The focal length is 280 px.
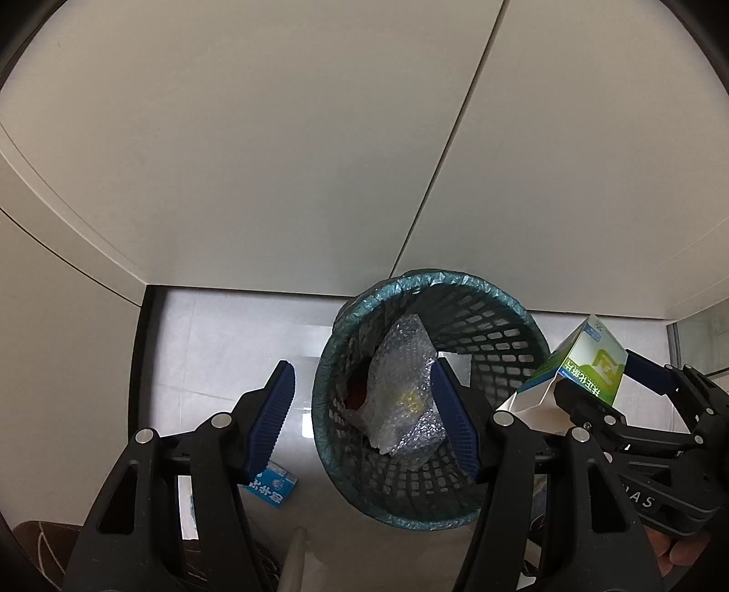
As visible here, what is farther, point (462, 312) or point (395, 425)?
point (395, 425)

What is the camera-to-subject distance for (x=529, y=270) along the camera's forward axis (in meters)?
0.301

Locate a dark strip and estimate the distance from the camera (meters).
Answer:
(138,364), 0.450 meters

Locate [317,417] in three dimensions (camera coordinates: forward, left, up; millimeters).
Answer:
(239, 41, -108)

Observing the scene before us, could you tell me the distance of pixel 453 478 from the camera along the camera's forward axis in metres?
0.305

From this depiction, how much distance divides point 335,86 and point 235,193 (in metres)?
0.126

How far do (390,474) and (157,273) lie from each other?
46.2 cm

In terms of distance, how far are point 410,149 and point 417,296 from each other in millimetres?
178

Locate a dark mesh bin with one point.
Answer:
[455, 275]

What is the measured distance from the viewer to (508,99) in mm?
108

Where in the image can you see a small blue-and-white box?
(273, 487)

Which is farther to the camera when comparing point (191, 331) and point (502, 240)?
point (191, 331)

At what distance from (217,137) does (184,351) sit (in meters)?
0.481

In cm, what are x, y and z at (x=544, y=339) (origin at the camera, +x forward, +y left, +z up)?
(28.1, -21.6, -4.8)

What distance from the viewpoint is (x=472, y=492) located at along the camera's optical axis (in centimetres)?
25.3

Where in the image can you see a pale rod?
(294,563)

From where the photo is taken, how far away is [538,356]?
28.2 centimetres

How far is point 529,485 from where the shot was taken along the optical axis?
0.154ft

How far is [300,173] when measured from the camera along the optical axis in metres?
0.183

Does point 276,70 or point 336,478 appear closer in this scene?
point 276,70

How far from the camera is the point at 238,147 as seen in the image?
0.506ft
